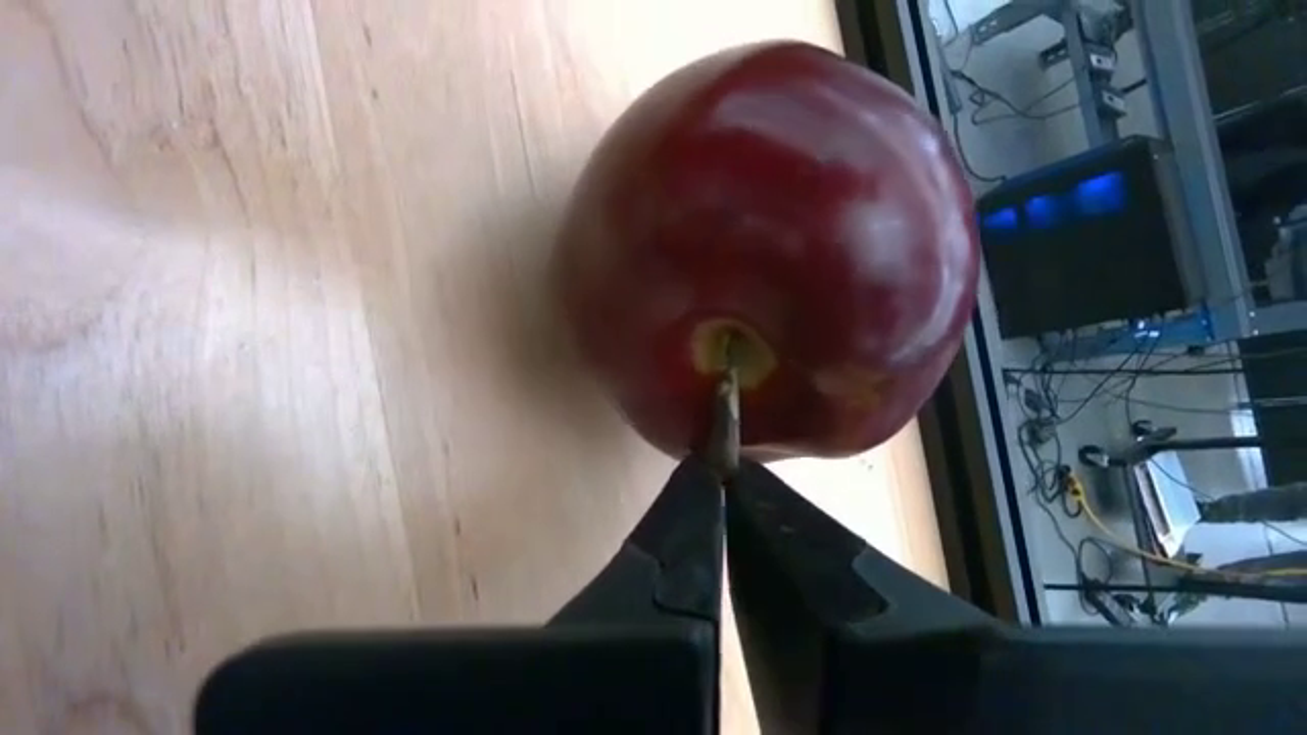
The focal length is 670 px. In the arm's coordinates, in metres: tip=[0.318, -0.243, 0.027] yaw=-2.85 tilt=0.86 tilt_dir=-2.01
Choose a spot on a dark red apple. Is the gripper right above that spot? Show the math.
Dark red apple: pixel (768, 231)
Going straight down, the gripper lands at: (605, 492)
Error right in the image ≈ -0.012 m, after correcting for the viewing angle (in raw pixels, the point is right of the landing spot)
Error up in the image ≈ 0.033 m
Image right, in the arm's axes = (cos(yaw), sin(yaw)) = (cos(-2.85), sin(-2.85)) = (-0.958, -0.287)
Image up, in the arm's axes = (-sin(yaw), cos(yaw)) = (0.287, -0.958)
Move = error right × image right + error up × image up = -0.012 × (-0.958, -0.287) + 0.033 × (0.287, -0.958) = (0.021, -0.028) m
Goal = tip + move = (0.318, -0.243) + (0.021, -0.028) = (0.339, -0.271) m
Length of the move = √(0.021² + (-0.028)²) = 0.035 m
Lined up (within 0.02 m)? 0.035 ≥ 0.02, so no
